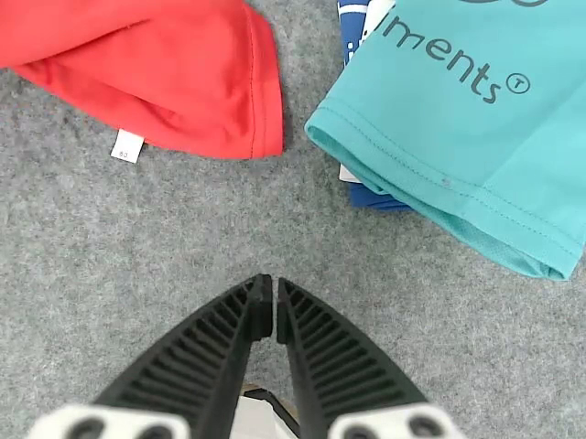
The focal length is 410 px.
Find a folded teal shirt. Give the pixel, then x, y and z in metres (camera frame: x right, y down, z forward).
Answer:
(459, 137), at (0.073, -0.038, 0.193)

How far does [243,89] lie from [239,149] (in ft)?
0.113

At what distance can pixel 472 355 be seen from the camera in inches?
10.23

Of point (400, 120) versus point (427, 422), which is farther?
point (400, 120)

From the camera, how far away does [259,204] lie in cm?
24.7

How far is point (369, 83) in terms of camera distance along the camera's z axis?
0.646 feet

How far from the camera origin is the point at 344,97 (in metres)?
0.196

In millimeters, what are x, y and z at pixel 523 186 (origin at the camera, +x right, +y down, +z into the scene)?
(98, -15, 184)

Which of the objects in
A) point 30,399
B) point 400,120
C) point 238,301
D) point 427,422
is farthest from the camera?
point 30,399

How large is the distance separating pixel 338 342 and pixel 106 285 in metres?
0.180

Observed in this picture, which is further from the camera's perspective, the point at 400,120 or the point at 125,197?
the point at 125,197

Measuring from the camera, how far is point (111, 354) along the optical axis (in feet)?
0.774

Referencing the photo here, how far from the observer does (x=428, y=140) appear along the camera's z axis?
7.57 inches

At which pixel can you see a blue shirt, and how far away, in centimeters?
(358, 28), 23.0 centimeters

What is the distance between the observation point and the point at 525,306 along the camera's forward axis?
26.5 centimetres

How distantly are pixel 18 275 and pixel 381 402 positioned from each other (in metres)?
0.229

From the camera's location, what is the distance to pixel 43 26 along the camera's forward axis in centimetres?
22.1

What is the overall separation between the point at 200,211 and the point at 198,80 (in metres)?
0.074

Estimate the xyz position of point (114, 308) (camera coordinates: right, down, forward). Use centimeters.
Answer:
(-10.7, 5.1, 23.7)
